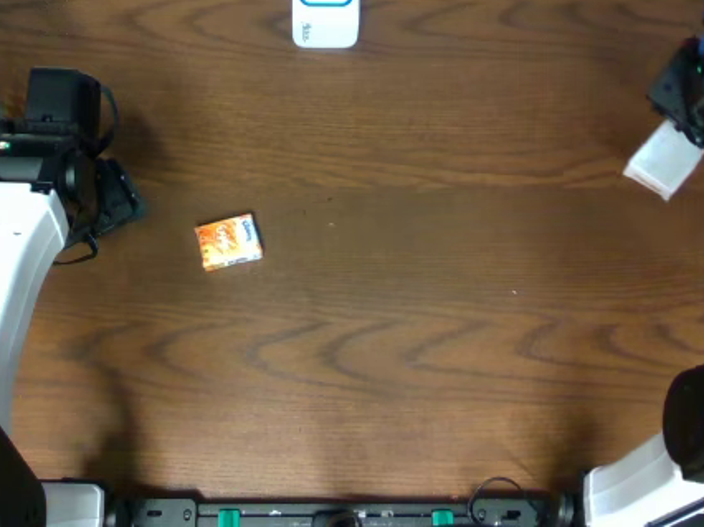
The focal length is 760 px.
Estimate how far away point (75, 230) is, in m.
0.679
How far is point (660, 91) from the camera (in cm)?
67.2
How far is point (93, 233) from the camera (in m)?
0.725
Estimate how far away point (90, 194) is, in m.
0.599
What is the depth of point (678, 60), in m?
0.667
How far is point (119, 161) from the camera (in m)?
0.764
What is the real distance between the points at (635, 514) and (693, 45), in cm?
40.3
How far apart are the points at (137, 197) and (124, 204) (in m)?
0.025
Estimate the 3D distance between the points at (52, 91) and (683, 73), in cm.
54.3
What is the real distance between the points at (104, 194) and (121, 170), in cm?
4.1
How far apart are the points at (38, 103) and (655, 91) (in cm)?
53.3
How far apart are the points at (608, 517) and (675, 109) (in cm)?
35.9
